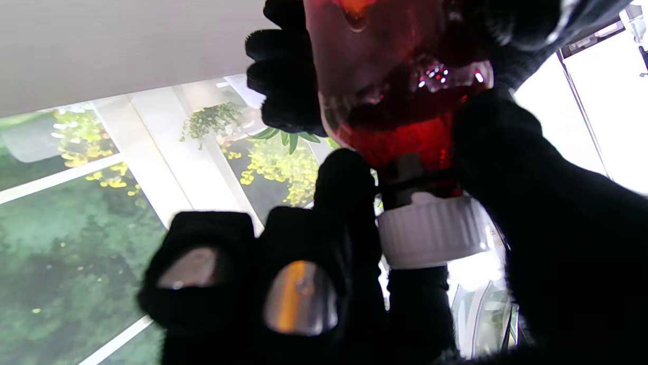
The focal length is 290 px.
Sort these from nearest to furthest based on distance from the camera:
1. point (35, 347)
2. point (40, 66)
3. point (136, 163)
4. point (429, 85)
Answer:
point (429, 85) → point (40, 66) → point (35, 347) → point (136, 163)

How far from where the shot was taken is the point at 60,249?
1.107 ft

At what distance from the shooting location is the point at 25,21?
22.6cm

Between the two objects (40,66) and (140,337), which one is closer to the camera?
(40,66)

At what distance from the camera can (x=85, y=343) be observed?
13.07 inches

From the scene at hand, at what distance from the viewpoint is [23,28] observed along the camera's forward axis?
231 mm

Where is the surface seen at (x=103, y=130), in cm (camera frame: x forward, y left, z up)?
(39.2, 30.0, 7.1)

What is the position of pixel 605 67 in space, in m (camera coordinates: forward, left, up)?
(2.835, -2.873, 1.178)

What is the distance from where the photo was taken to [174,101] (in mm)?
461

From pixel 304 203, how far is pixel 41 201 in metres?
0.399

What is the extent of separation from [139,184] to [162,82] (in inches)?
6.11

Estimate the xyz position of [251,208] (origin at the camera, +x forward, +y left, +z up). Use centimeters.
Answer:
(52.0, 13.0, -4.6)

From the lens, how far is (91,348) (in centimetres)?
33.4

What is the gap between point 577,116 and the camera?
124.29 inches

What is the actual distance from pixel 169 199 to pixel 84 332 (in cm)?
18.2

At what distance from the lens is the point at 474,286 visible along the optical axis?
3.367 ft

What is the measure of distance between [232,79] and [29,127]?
0.298 meters

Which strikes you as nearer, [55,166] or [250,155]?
[55,166]

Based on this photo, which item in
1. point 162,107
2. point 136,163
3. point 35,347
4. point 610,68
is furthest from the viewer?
point 610,68

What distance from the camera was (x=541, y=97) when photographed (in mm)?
3281

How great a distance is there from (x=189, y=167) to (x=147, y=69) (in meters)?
0.149

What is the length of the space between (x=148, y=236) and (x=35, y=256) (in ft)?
0.368

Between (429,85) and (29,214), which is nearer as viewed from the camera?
(429,85)
